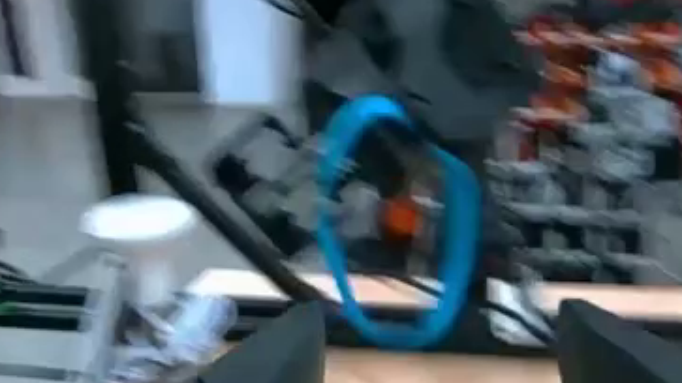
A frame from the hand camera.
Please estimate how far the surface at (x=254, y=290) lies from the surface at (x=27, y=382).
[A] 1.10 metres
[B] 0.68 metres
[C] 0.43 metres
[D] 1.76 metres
D
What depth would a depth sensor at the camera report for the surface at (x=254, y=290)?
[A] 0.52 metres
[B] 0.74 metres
B
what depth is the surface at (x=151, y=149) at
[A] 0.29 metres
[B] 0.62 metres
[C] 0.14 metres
B
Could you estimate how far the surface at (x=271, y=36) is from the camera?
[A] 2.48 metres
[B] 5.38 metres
B
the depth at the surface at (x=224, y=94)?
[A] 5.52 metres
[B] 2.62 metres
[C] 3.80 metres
A
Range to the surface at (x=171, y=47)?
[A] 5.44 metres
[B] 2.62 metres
A
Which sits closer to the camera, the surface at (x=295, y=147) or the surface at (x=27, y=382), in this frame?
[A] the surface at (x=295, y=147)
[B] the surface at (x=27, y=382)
A
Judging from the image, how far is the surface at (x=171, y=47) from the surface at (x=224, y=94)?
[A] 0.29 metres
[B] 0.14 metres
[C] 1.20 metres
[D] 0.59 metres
D
